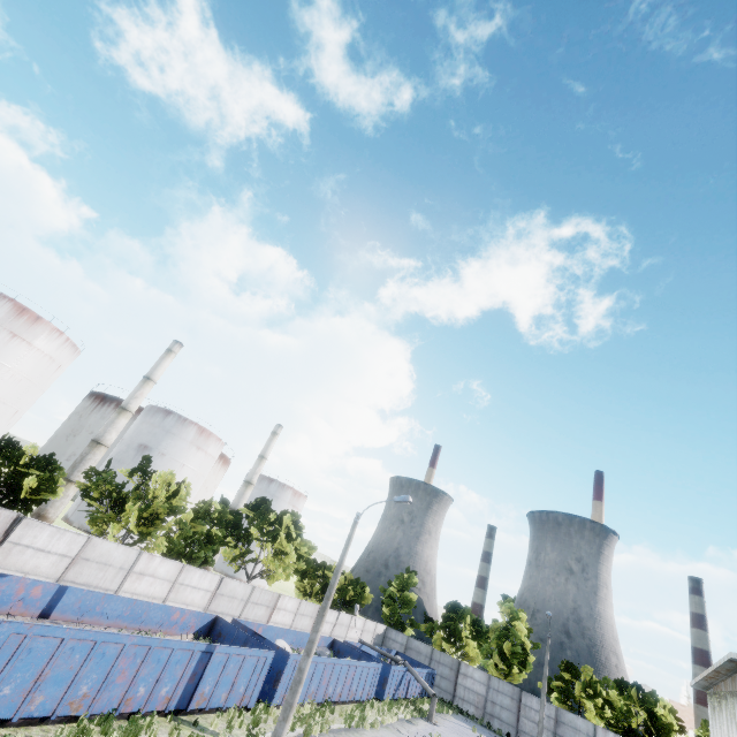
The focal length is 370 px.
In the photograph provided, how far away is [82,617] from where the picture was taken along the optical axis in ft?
47.2

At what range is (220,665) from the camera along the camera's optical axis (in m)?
14.8

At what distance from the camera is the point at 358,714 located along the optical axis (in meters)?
21.1

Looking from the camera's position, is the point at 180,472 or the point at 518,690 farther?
the point at 180,472

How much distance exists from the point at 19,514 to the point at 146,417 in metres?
42.2

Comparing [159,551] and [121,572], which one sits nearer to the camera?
[121,572]

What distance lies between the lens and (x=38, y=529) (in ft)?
49.6

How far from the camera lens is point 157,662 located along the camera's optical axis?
12.6 metres

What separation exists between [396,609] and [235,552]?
22.6 meters

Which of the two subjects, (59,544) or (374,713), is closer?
(59,544)

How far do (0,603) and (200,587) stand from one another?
1090 centimetres

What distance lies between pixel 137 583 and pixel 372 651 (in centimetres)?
2407

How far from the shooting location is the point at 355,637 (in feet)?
119

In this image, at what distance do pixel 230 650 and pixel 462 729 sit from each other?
82.5ft

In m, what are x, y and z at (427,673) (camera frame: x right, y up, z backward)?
(5.39, -27.69, -33.50)

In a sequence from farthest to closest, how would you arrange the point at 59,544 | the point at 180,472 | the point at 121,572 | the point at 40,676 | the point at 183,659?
1. the point at 180,472
2. the point at 121,572
3. the point at 59,544
4. the point at 183,659
5. the point at 40,676

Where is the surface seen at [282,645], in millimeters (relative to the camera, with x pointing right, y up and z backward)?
(-4893, -15795, -21016)

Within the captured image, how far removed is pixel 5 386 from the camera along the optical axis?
36.2m

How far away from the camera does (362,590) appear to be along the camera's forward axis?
1629 inches

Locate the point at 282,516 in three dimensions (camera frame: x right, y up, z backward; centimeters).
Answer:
(-734, -1266, -3152)

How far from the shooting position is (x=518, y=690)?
34.2m

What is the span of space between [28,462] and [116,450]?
38.1 m

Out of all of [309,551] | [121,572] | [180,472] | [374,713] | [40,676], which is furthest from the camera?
[180,472]
